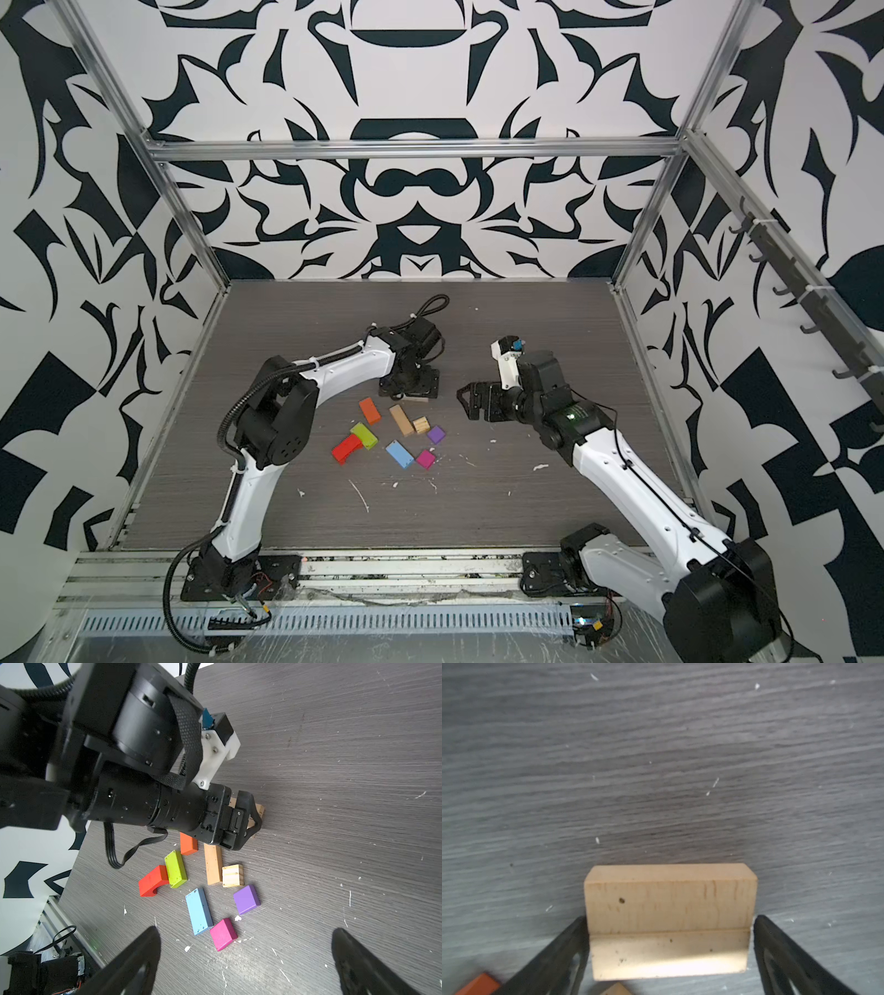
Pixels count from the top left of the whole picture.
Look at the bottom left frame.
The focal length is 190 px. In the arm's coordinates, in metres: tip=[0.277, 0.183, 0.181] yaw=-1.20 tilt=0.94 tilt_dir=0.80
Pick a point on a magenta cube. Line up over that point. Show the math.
Magenta cube: pixel (223, 934)
Spot straight below the gripper: (311, 916)
Error right in the image ~ -0.120 m
Error up in the image ~ -0.023 m
Image right, in the arm's axes = (cos(yaw), sin(yaw)) = (cos(-1.20), sin(-1.20)) = (0.362, -0.932)
Image up, in the arm's axes = (-sin(yaw), cos(yaw)) = (0.932, 0.362)
Move = error right * image right + error up * image up = -0.120 * (0.362, -0.932) + (-0.023) * (0.932, 0.362) = (-0.065, 0.104) m
New position = tip + move = (0.277, 0.183) + (-0.065, 0.104) = (0.212, 0.287) m
Length of the move = sqrt((-0.065)**2 + 0.104**2) = 0.123 m
Lined up before moving (within 0.02 m)? 0.123 >= 0.02, so no
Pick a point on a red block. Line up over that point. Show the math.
Red block: pixel (150, 882)
Spot straight below the gripper: (311, 916)
Error right in the image ~ -0.272 m
Error up in the image ~ 0.051 m
Image right, in the arm's axes = (cos(yaw), sin(yaw)) = (cos(-1.20), sin(-1.20)) = (0.362, -0.932)
Image up, in the arm's axes = (-sin(yaw), cos(yaw)) = (0.932, 0.362)
Move = error right * image right + error up * image up = -0.272 * (0.362, -0.932) + 0.051 * (0.932, 0.362) = (-0.051, 0.272) m
New position = tip + move = (0.277, 0.183) + (-0.051, 0.272) = (0.226, 0.455) m
Length of the move = sqrt((-0.051)**2 + 0.272**2) = 0.277 m
Lined up before moving (within 0.02 m)? 0.277 >= 0.02, so no
